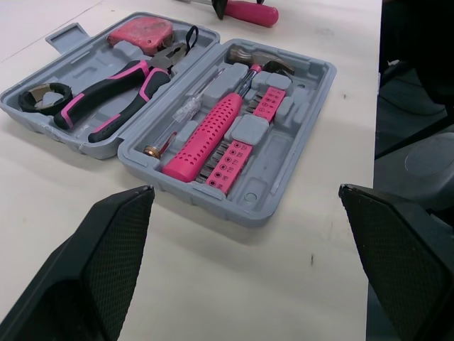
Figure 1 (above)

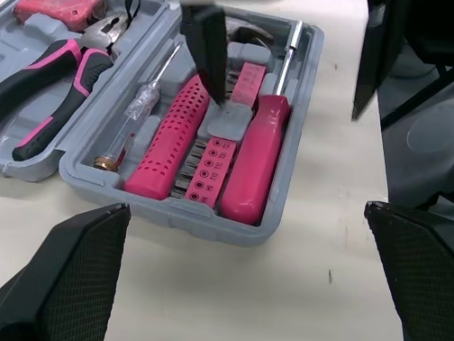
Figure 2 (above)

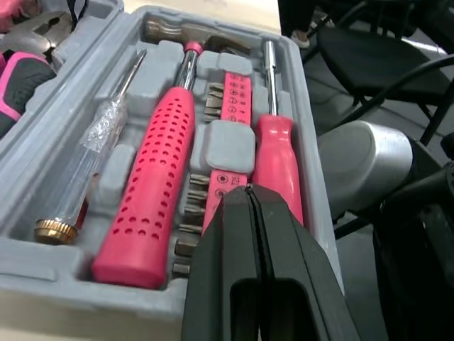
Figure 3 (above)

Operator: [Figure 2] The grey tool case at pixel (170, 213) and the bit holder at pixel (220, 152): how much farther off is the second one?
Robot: around 1.2 in
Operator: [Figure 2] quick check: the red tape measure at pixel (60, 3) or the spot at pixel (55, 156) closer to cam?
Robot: the spot at pixel (55, 156)
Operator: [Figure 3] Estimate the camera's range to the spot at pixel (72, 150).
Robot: around 4.5 in
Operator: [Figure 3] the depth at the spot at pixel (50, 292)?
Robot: around 3.2 in
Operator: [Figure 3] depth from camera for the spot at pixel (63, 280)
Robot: around 3.4 in
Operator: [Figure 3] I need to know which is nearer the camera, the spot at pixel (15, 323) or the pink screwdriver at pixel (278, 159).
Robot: the spot at pixel (15, 323)
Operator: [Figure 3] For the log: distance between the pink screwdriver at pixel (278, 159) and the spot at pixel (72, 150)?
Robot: around 3.5 in
